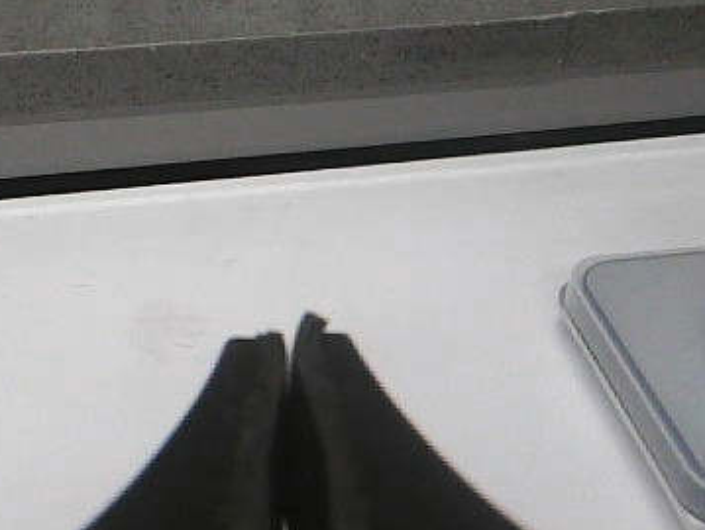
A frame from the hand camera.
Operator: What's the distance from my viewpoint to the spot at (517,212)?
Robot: Maybe 57.4 cm.
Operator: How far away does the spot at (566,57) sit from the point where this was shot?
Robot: It's 58.7 cm away.
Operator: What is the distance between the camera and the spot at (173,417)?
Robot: It's 44.0 cm away.
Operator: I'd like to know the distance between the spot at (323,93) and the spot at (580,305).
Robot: Straight line: 20.1 cm.
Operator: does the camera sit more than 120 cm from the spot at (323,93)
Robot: no
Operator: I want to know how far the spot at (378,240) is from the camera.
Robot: 55.0 cm, roughly.
